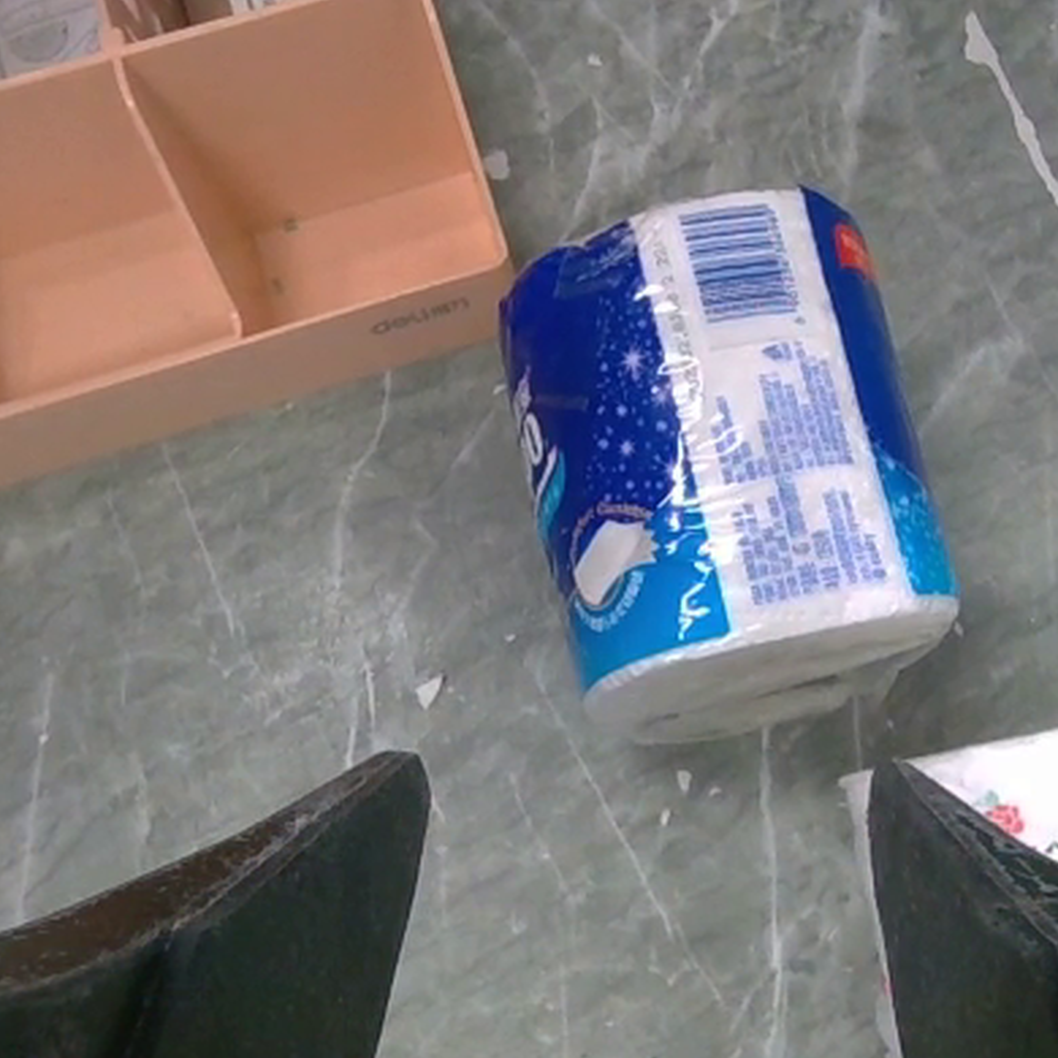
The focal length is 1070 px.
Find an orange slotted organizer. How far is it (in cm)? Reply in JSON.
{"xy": [123, 218], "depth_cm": 33.0}
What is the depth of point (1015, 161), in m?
0.37
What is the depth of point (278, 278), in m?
0.36
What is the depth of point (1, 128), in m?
0.28
